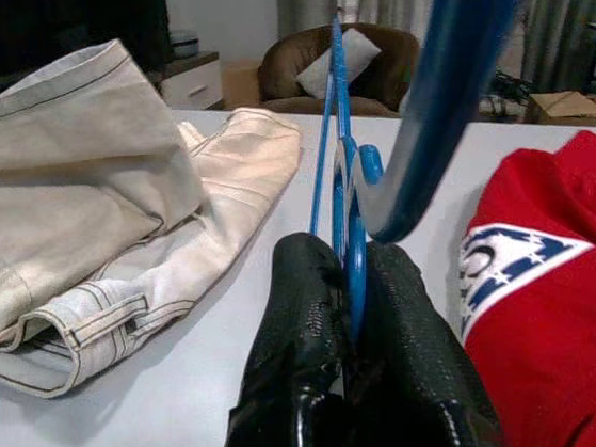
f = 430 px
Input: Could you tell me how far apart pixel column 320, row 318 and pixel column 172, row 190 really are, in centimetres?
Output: 30.5 cm
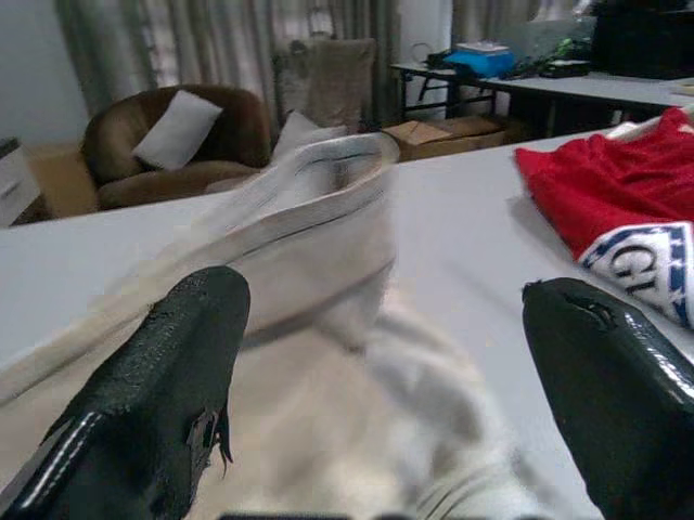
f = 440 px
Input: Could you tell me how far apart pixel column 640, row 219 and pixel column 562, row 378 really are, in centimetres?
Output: 41.3 cm
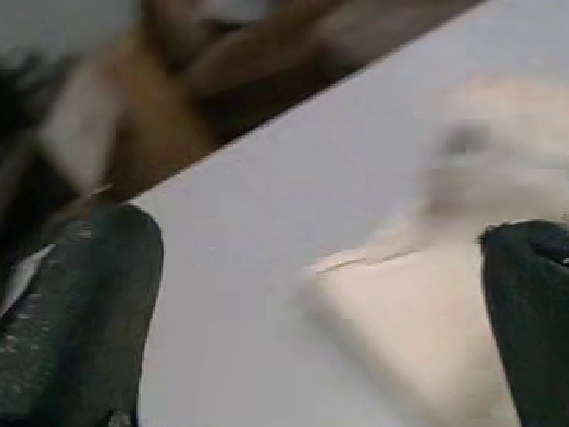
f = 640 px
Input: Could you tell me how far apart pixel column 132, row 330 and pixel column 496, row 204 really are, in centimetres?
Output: 29.6 cm
